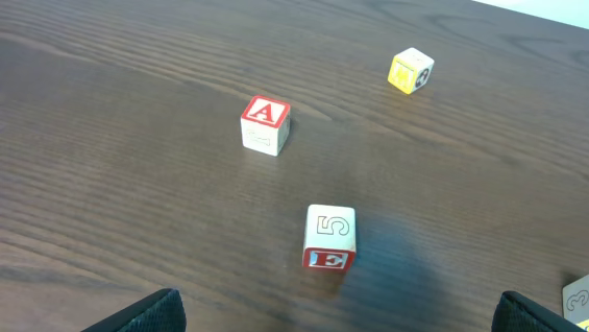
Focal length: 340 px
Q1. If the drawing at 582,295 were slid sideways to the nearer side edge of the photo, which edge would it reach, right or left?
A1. Right.

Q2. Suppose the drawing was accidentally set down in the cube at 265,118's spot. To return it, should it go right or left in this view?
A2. Right.

